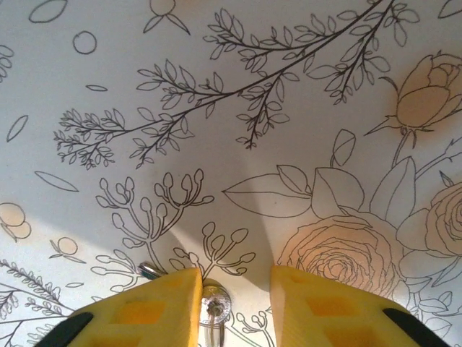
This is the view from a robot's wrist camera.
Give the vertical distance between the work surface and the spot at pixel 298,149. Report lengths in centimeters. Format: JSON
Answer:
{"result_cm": 0.0}
